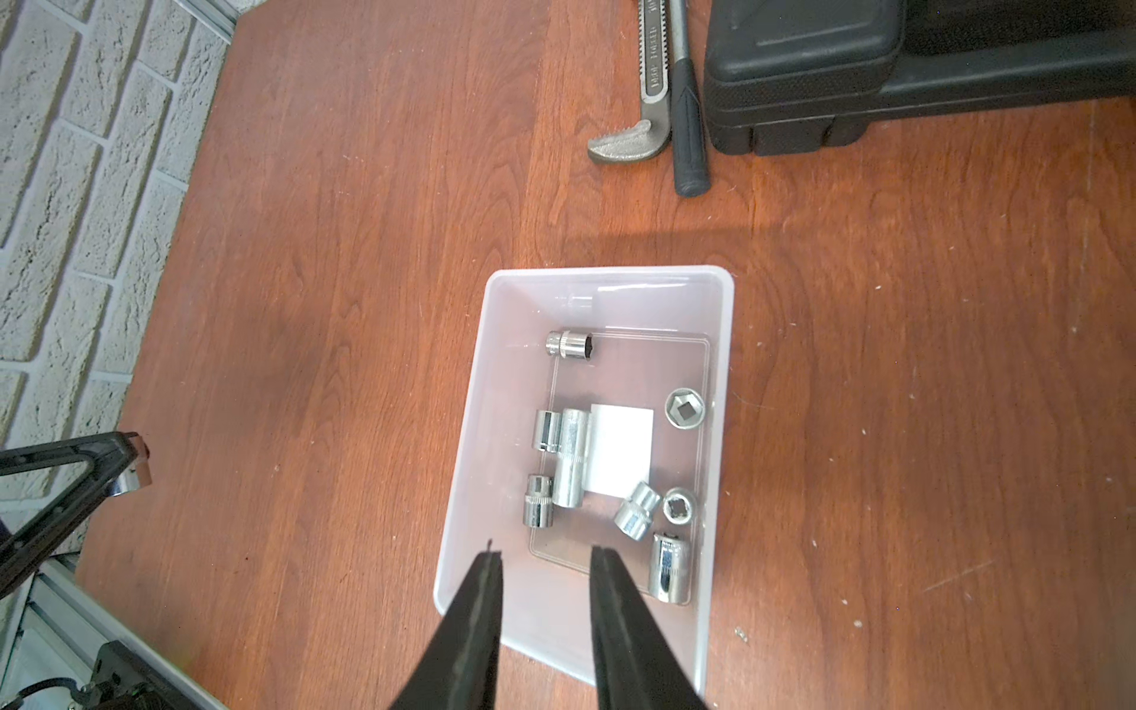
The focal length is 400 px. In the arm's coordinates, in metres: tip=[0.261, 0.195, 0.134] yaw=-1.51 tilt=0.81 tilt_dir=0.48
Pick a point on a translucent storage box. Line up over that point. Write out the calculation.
Translucent storage box: at (480, 400)
Spot straight below the gripper: (643, 519)
Offset right in the picture ~ -0.064 m
Offset up in the picture ~ 0.051 m
Picture right, in the arm's axes = (cos(yaw), sin(yaw)) = (cos(-1.51), sin(-1.51)) = (0.061, -0.998)
Picture up, in the arm's axes = (-sin(yaw), cos(yaw)) = (0.998, 0.061)
Move = offset right * picture right + offset up * picture up = -0.064 * (0.061, -0.998) + 0.051 * (0.998, 0.061) = (0.047, 0.067) m
New position = tip + move = (0.261, 0.195) + (0.047, 0.067) = (0.308, 0.262) m
Length of the move = sqrt(0.047**2 + 0.067**2) = 0.082 m
Lined up before moving (within 0.02 m)? 0.082 >= 0.02, so no
